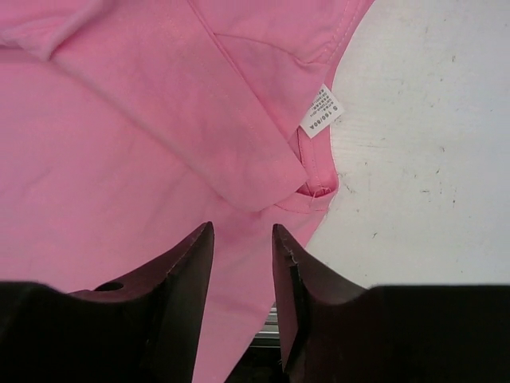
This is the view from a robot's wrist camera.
Operator: With columns numbered from the left edge, is the column shift that would bring the pink cloth at pixel (151, 113) to the centre positive or negative?
Robot: positive
Operator: If the arm reached for the image centre instead of the pink cloth at pixel (151, 113), which way would it need to shift to reach the pink cloth at pixel (151, 113), right or left?
Robot: left
